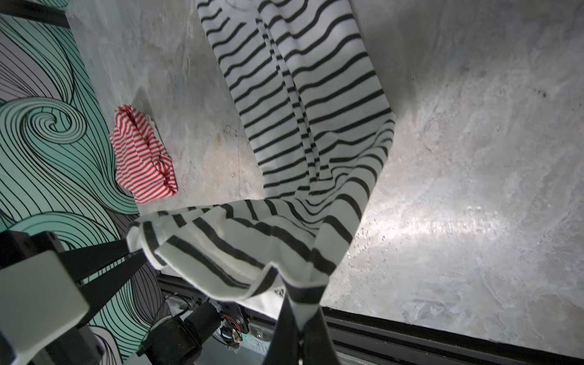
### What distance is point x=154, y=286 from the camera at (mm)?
roughly 643 millimetres

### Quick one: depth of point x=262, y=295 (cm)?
roughly 32.9 centimetres

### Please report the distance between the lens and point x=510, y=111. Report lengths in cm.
roughly 16.2 centimetres

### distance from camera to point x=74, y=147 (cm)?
roughly 54.9 centimetres

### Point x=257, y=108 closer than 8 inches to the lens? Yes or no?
no

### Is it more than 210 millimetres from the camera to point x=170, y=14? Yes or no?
yes

